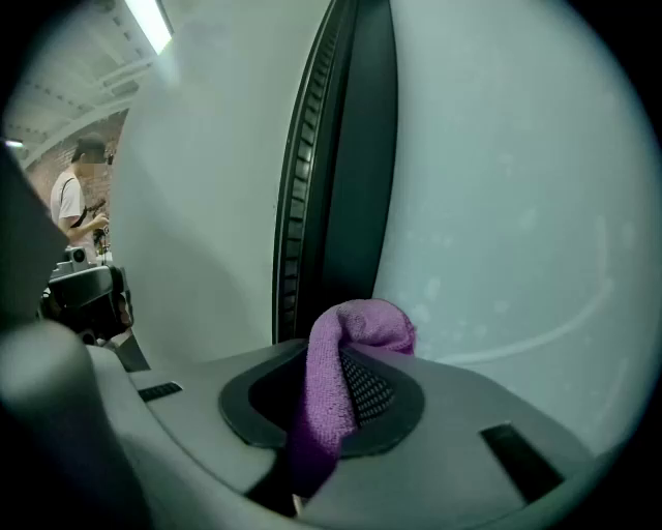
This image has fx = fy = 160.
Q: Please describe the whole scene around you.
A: In the middle of my wide, rounded view, a purple cloth hangs over a dark opening in a grey part, in front of pale surfaces split by a dark, upright band. On the left there is a dark device, and behind it a person in a cap and a light short-sleeved top. A bright ceiling light and a light-coloured ceiling show at the upper left.
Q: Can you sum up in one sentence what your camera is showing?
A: A strip of purple, fuzzy-looking cloth is draped over a dark opening in front of a pale surface with a dark vertical band, with a person in the background on the left.
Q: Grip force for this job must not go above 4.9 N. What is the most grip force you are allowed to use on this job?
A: The most I may use is 4.9 N.
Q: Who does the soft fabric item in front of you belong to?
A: I can't tell who owns it from this picture.
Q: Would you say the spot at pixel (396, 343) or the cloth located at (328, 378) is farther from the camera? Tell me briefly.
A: Looks like the spot at pixel (396, 343).
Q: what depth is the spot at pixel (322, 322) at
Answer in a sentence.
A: The camera is 0.105 m from the spot at pixel (322, 322).
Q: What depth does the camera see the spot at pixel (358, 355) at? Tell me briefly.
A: 0.082 m or so.
